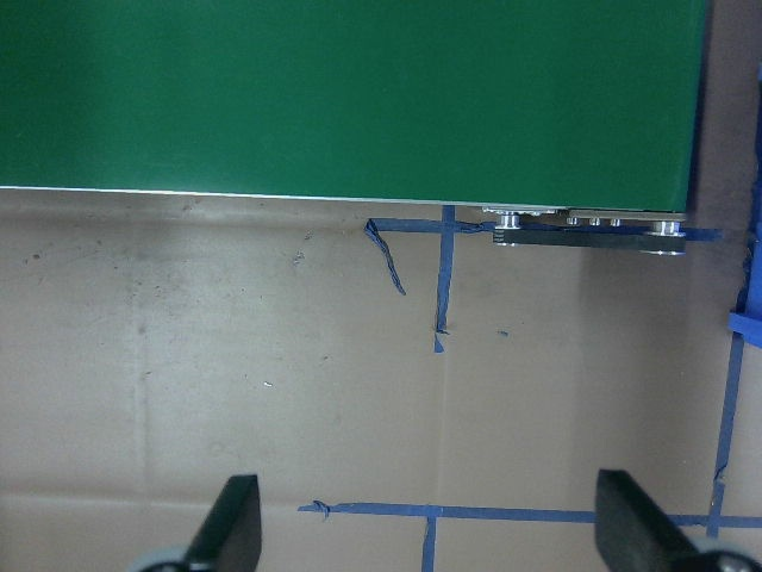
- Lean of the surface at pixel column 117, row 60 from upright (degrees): 89
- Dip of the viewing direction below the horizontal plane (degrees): 82
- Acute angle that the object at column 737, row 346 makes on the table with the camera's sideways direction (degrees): 88
